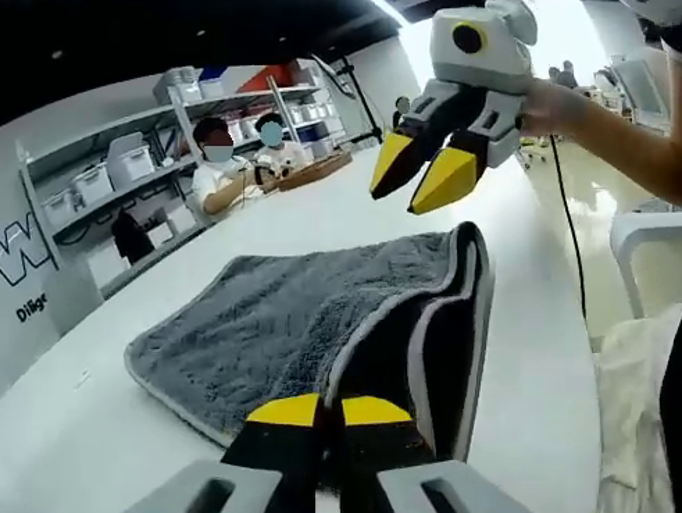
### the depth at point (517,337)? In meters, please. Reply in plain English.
Point (517,337) lies at roughly 0.157 m from the camera.

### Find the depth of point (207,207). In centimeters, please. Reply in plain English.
From the viewpoint of this photo, point (207,207) is 143.3 cm away.

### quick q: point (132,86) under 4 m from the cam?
Yes

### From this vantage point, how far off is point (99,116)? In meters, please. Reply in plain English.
From the viewpoint of this photo, point (99,116) is 1.926 m away.

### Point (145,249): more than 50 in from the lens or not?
Yes

